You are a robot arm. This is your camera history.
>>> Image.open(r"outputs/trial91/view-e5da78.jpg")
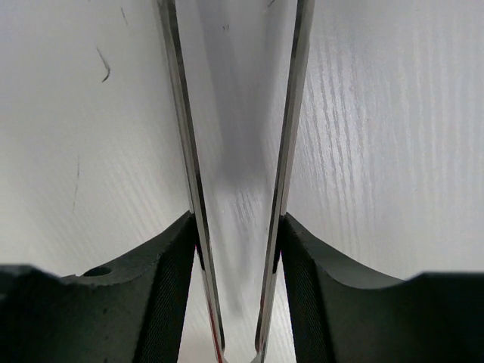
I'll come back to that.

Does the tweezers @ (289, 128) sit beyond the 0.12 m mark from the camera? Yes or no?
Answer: Yes
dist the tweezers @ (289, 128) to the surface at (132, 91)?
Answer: Around 0.079 m
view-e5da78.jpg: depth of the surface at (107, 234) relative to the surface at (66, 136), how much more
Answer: Around 0.026 m
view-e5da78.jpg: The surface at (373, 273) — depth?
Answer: Around 0.074 m
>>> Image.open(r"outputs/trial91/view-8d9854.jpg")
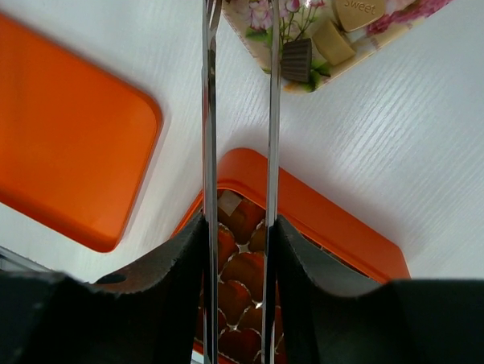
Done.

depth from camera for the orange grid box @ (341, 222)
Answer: Around 0.240 m
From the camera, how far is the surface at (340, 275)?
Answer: Around 0.075 m
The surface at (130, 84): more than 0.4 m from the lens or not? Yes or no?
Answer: No
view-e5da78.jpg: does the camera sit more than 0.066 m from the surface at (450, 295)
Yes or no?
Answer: No
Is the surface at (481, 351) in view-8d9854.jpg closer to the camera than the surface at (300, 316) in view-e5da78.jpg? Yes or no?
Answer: Yes
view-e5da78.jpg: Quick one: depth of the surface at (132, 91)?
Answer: Around 0.143 m
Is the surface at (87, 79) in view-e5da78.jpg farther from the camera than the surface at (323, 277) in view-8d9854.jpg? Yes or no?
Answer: Yes
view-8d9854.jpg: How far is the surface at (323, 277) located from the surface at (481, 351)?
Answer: Around 0.046 m
